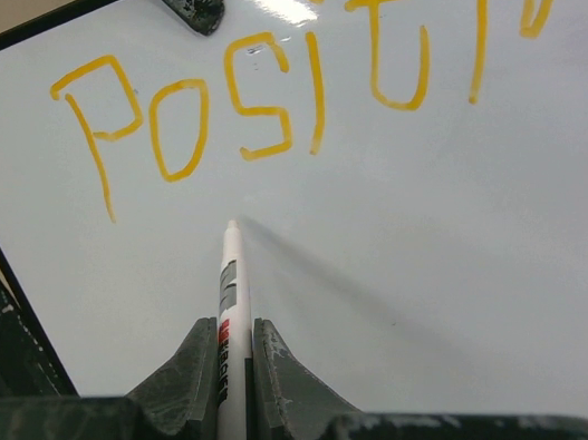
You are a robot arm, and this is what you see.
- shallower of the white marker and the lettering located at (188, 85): The white marker.
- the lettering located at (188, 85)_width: 1 inch.
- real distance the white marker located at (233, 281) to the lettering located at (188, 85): 4 inches.
